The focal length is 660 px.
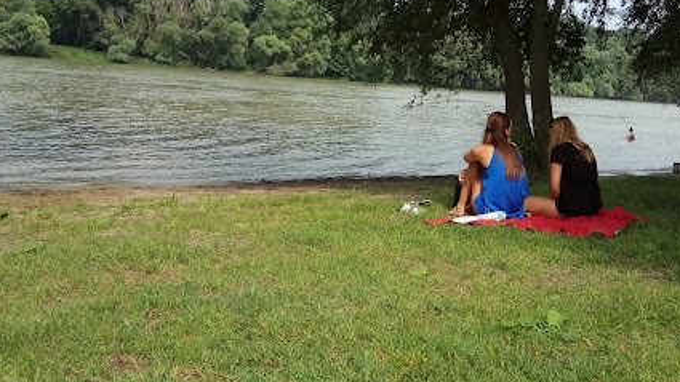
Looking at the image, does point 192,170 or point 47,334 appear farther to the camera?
point 192,170

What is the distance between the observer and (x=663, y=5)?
13.3m

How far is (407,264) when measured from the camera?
5.86 metres

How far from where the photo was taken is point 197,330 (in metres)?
4.19

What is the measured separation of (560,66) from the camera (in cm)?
1563

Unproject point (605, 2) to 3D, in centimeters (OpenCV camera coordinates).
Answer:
(602, -428, 1450)

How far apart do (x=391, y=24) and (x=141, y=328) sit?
1108 centimetres

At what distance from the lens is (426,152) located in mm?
25173

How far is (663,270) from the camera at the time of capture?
575 centimetres

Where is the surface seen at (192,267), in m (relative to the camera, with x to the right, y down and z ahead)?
(-1.29, 0.67, 5.83)

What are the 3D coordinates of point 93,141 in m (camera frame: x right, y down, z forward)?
(-8.30, -1.69, 22.34)

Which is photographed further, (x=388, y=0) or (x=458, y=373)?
(x=388, y=0)

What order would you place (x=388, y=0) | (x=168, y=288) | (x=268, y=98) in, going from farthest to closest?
(x=268, y=98) → (x=388, y=0) → (x=168, y=288)

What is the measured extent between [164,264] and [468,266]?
8.90ft

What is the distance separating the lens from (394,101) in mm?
57941

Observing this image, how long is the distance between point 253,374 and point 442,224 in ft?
14.7

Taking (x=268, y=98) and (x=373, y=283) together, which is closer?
(x=373, y=283)

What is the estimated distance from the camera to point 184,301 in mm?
4767

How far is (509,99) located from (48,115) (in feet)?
71.8

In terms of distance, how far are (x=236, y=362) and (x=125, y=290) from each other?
1.75 m

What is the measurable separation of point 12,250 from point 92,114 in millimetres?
25283

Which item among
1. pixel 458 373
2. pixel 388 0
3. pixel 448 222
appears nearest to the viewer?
pixel 458 373

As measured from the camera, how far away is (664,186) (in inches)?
477
